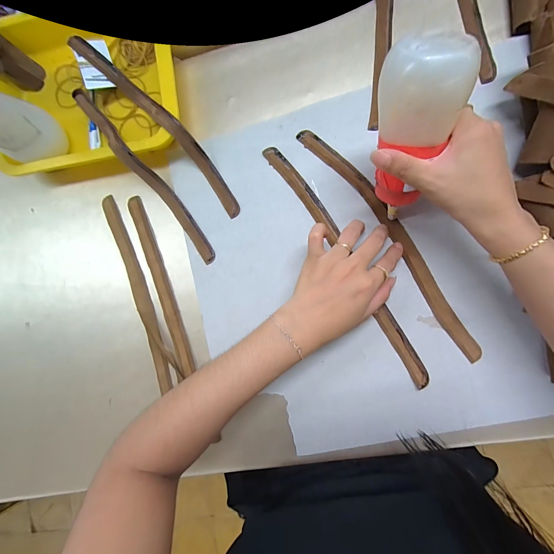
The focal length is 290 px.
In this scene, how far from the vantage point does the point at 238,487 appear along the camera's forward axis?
356 millimetres

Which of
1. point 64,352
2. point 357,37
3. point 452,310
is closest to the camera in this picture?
point 452,310

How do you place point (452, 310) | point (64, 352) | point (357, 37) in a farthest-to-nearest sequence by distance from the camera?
point (64, 352) > point (357, 37) > point (452, 310)

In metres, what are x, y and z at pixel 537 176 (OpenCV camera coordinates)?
(0.261, -0.100, 0.285)

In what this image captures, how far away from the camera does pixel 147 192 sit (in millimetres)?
375

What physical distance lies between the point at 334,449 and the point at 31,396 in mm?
425

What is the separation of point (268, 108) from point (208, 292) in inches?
9.57

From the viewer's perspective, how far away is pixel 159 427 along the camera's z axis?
10.17 inches

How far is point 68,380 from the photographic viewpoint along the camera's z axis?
0.395 m

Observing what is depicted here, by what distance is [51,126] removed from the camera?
1.195ft

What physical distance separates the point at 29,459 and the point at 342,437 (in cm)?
45.5

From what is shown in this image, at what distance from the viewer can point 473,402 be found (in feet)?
1.011

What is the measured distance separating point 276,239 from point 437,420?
27.1 cm

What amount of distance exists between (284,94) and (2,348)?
1.704ft

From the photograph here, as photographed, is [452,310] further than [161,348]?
No

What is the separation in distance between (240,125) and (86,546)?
0.424 metres

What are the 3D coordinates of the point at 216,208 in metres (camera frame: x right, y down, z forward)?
(-0.077, -0.087, 0.362)

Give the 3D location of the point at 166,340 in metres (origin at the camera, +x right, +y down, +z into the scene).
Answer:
(-0.141, 0.082, 0.364)

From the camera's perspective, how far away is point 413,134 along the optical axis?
231 mm

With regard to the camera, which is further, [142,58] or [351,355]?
[142,58]

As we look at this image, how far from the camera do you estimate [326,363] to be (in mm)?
334

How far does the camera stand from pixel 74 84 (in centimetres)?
39.1

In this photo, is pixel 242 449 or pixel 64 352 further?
pixel 64 352
